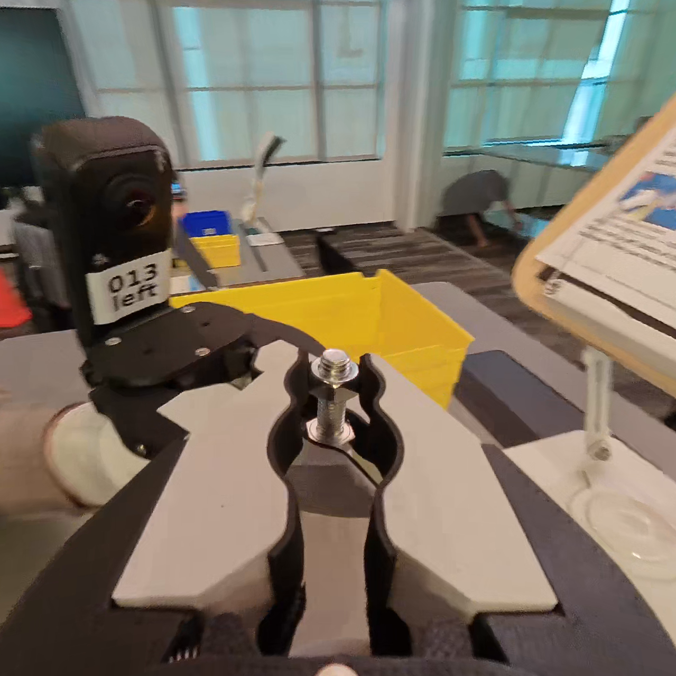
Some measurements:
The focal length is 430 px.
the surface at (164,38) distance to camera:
446.0 cm.
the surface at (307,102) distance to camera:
506.2 cm.
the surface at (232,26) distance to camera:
460.0 cm.
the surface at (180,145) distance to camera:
482.8 cm.
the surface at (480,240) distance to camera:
497.4 cm.
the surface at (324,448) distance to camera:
14.0 cm.
